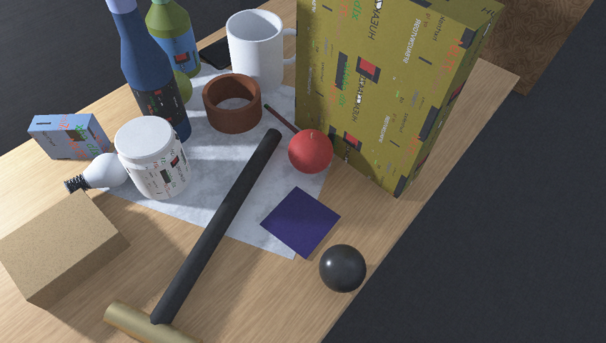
Prompt: ok so the tile at <300, 221> and the box at <385, 76>, which one is further away from the camera in this shot
Response: The tile.

Prompt: How far from the camera would you say the bottle at <148, 68> is? (in meters)
Response: ~0.456 m.

Prompt: Is the point at <51, 96> more remote from the camera than the point at <169, 197>?
Response: Yes.

Prompt: What depth does the camera see the point at <359, 88> at? (in meters)
Response: ~0.445 m.

Prompt: From this vantage point, how far off is the point at <4, 312>? (in meters)
Response: ~0.424 m.

Prompt: Depth reading at the point at <121, 3>? (in meters)
Response: ~0.397 m.

Prompt: Next, the distance between the box at <385, 76> and the bottle at <148, 68>. (in meters)
Response: ~0.288 m.

Prompt: How far does the camera sit from the point at <23, 247>? (in meters)
Response: ~0.427 m.

